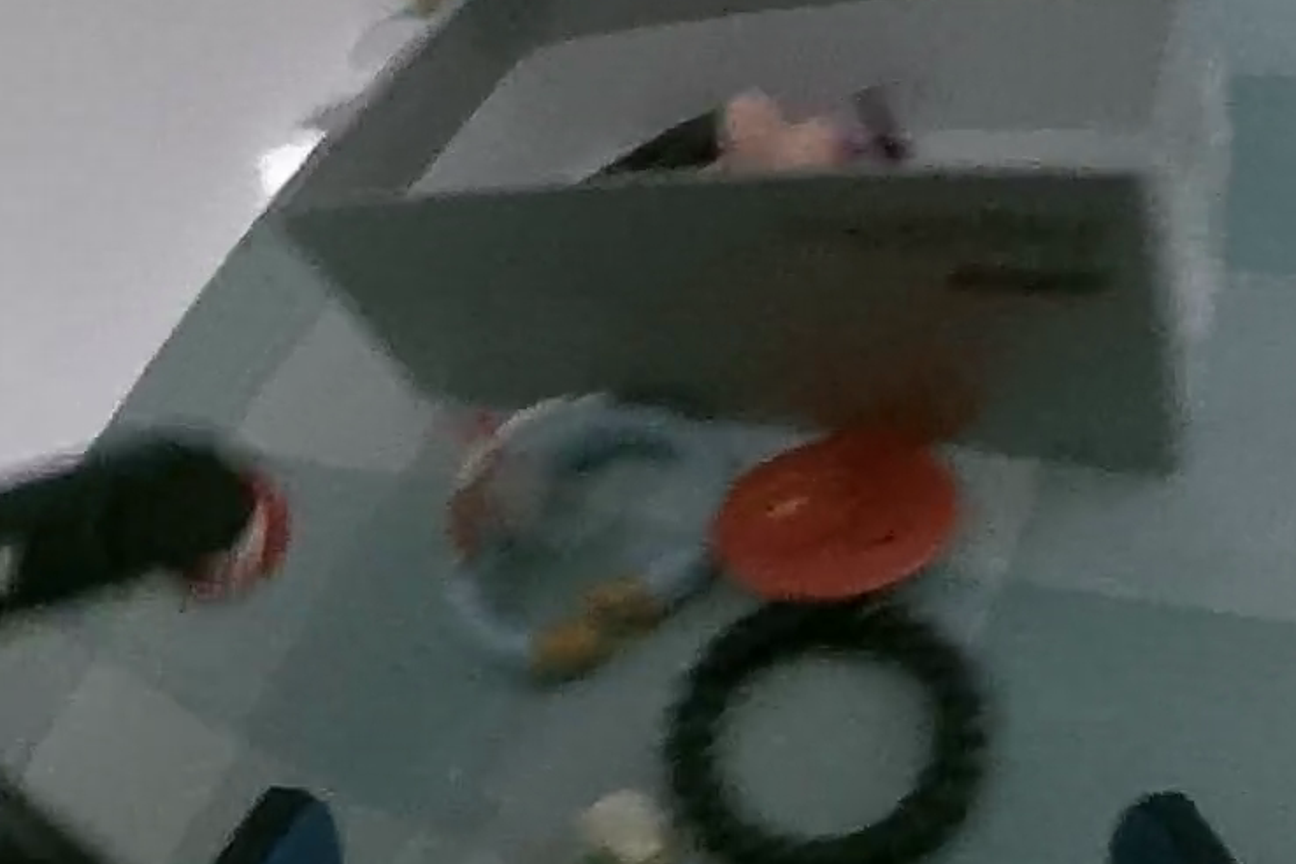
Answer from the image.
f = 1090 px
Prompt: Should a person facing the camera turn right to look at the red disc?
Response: no

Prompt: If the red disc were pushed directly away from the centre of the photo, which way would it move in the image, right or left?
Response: right

